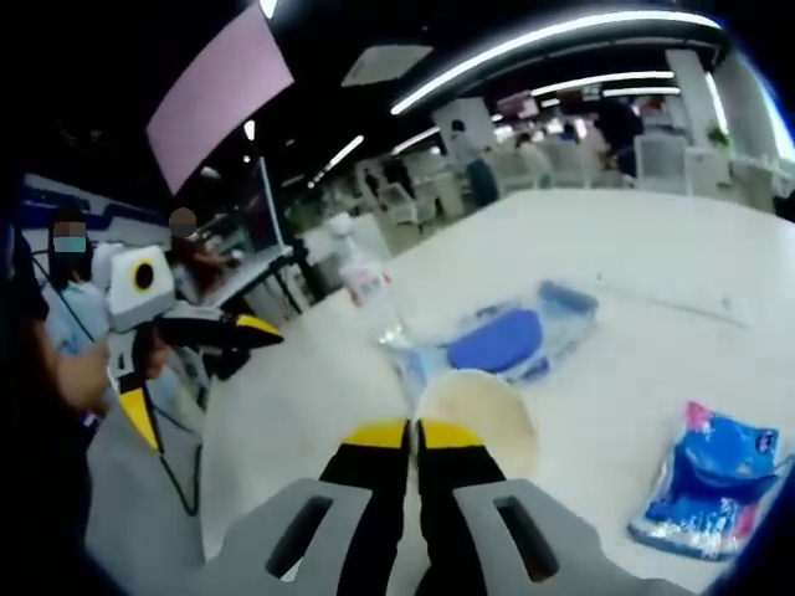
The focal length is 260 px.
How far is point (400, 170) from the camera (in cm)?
493.4
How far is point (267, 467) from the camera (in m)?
0.217
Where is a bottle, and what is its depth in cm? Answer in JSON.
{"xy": [363, 273], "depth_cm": 31.0}
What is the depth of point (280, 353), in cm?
45.6
